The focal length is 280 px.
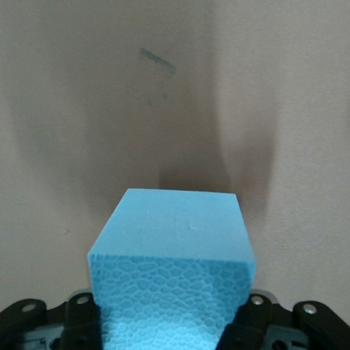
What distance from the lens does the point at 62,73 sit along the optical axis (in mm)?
153

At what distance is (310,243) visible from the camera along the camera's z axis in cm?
16.2

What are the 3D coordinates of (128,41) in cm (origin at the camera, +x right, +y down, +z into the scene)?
(-2.3, -6.6, 14.2)

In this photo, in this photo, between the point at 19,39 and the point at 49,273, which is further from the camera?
the point at 49,273

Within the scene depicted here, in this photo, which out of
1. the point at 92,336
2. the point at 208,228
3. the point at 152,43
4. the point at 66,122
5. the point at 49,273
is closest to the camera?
the point at 92,336

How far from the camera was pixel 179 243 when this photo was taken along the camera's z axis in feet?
0.346

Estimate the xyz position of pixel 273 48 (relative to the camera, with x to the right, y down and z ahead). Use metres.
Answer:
(0.047, -0.060, 0.132)

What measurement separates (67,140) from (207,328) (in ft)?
0.403

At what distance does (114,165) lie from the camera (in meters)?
0.166

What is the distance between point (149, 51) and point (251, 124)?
6.3 centimetres

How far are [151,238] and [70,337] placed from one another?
4.1 cm

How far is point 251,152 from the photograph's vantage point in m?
0.150

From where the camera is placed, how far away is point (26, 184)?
18.0cm

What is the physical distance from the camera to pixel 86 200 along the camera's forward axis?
17.7 centimetres

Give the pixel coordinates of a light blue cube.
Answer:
(172, 255)

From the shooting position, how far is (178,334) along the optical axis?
0.109m

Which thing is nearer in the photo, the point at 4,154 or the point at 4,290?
the point at 4,154

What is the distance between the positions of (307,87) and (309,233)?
8.2cm
